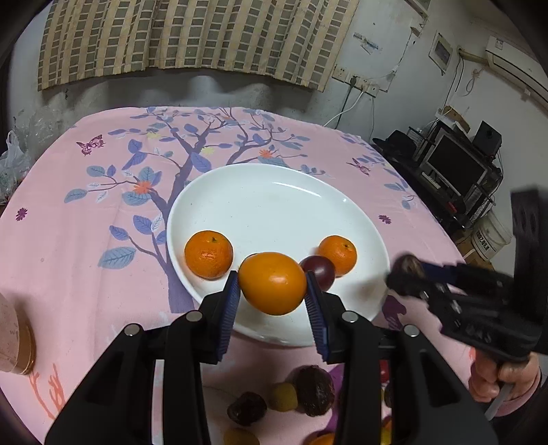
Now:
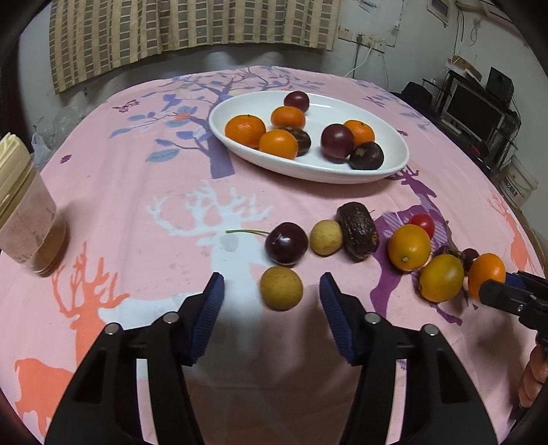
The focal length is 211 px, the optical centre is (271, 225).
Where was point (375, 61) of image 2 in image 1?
[364, 105]
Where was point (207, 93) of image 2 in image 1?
[177, 148]
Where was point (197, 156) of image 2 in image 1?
[153, 269]
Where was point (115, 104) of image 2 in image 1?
[80, 137]
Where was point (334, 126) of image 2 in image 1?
[315, 260]
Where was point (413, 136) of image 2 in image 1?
[395, 222]
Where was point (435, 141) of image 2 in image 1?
[417, 225]
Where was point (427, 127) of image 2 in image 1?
[411, 204]
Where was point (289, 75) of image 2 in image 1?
[273, 124]
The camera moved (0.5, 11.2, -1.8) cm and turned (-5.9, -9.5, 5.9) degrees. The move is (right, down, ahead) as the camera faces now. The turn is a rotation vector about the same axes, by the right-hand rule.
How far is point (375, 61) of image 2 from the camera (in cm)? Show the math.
In image 1: (364, 105)
Lens distortion: too large to triangulate
Estimated depth ≈ 86.6 cm
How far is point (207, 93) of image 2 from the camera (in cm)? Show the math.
In image 1: (177, 148)
Lens distortion: too large to triangulate
Estimated depth ≈ 34.8 cm
